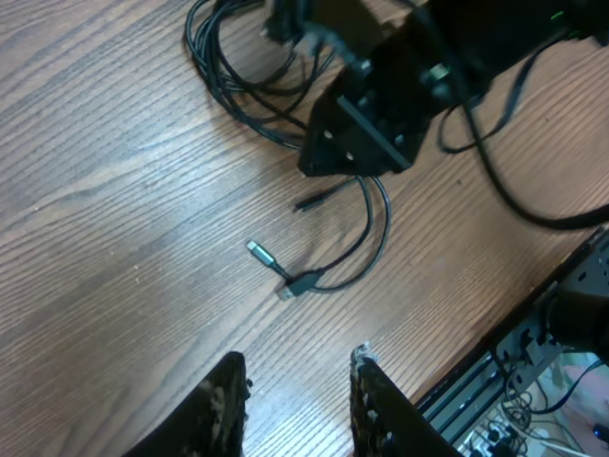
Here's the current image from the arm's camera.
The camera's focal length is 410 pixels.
deeper object, point (x=425, y=92) vs point (x=596, y=81) ... point (x=596, y=81)
deeper object, point (x=551, y=338) vs point (x=185, y=305) ... point (x=551, y=338)
deeper object, point (x=575, y=76) vs point (x=424, y=84) ... point (x=575, y=76)
sensor-to-point (x=176, y=403) distance (cm) ... 36.0
point (x=551, y=338) to point (x=185, y=305) dist (cm) ... 40.4
